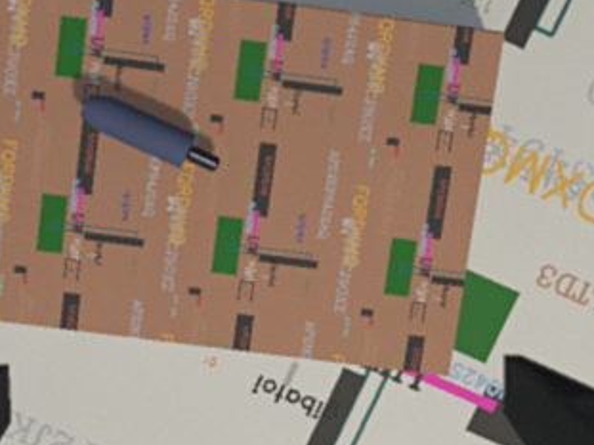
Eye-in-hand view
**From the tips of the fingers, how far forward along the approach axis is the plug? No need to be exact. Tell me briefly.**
104 mm or so.

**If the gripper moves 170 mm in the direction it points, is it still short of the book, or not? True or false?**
False

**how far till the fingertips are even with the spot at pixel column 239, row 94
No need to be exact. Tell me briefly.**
Still 116 mm.

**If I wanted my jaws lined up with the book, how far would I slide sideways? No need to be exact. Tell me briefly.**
Roughly 10 mm right.

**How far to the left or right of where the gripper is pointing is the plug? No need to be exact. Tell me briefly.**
Around 35 mm left.

